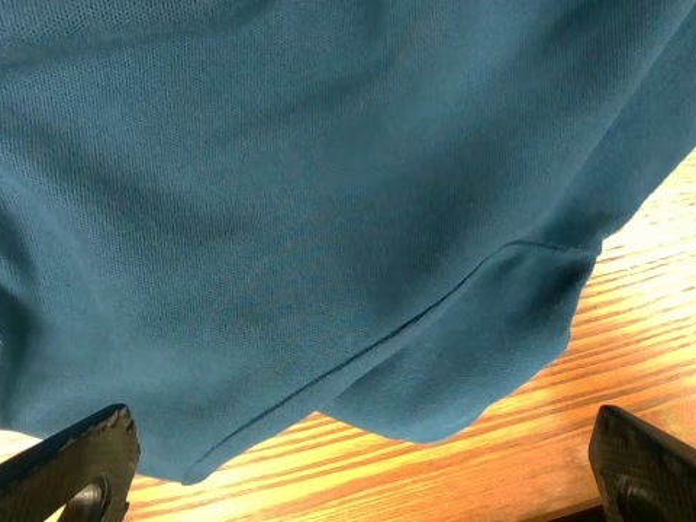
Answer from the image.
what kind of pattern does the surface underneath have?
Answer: it has streaky wood grain running across it in lighter and darker lines.
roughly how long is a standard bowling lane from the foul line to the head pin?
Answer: it's about 60 feet, or a little over 18 metres.
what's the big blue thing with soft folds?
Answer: a piece of cloth
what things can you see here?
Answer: blue fabric, a wooden surface, gripper fingers
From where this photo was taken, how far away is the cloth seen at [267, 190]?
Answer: Around 18.1 cm
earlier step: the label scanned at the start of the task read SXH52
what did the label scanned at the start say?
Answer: SXH52
